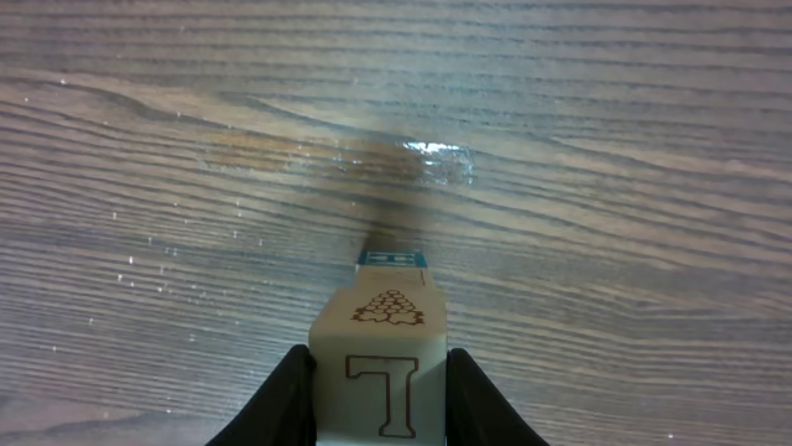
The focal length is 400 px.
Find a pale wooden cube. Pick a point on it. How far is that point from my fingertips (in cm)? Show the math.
Where the fingertips would meet: at (391, 369), depth ≈ 9.5 cm
Pale wooden cube: at (378, 345), depth ≈ 8.5 cm
Ahead = object depth − fingertip depth = 8.5 − 9.5 = -1.0 cm
Right of the fingertips ≈ -0.3 cm
Down from the fingertips ≈ -0.9 cm
Straight-line distance = √(ahead² + right² + down²) = √((-1.0)² + (-0.3)² + (-0.9)²) = 1.4 cm
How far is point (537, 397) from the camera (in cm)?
20.4
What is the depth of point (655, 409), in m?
0.204
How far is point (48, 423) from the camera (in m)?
0.207
